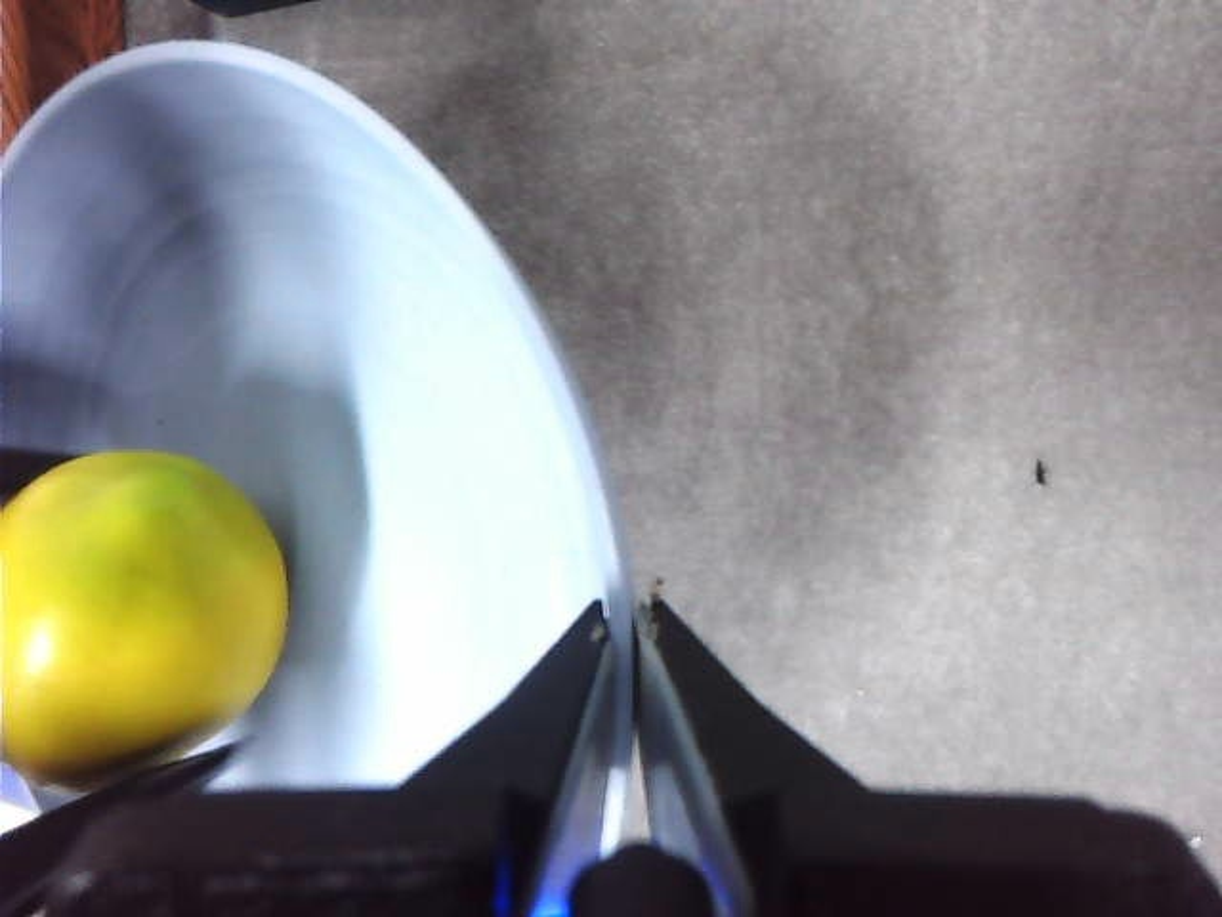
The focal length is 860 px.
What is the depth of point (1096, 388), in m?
0.190
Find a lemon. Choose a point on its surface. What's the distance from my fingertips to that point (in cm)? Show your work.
Where the fingertips would meet: pixel (633, 662), depth ~ 12.3 cm
Lemon: pixel (123, 602), depth ~ 15.4 cm
Ahead = object depth - fingertip depth = 15.4 - 12.3 = 3.1 cm
Right of the fingertips ~ -9.1 cm
Down from the fingertips ~ -0.3 cm
Straight-line distance = sqrt(ahead**2 + right**2 + down**2) = sqrt(3.1**2 + (-9.1)**2 + (-0.3)**2) = 9.6 cm
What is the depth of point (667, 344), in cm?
23.3
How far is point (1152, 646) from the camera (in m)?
0.189
